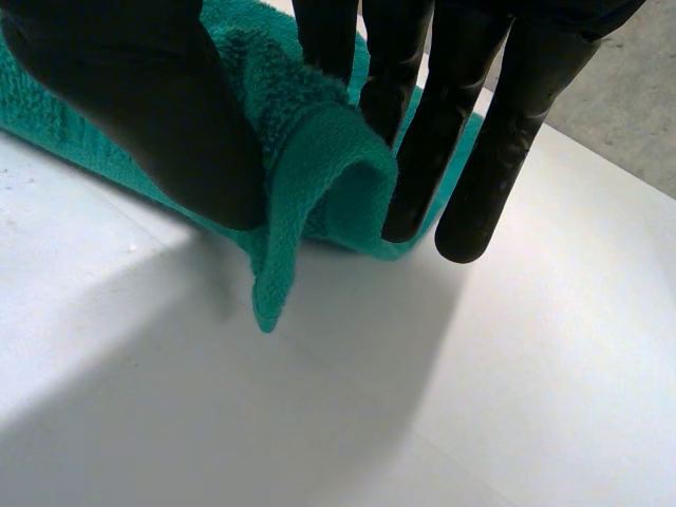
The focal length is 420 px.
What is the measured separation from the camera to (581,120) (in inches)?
20.81

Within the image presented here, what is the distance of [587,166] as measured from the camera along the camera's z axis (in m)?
0.450

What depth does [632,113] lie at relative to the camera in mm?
502

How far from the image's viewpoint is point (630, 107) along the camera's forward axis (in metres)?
0.500

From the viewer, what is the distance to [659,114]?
49.1 cm

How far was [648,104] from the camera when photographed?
0.492m

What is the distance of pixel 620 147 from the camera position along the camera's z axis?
0.522 m

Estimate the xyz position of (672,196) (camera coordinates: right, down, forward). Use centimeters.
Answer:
(42.6, -6.7, 51.9)

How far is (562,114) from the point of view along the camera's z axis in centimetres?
53.5

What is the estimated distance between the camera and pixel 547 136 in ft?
1.601
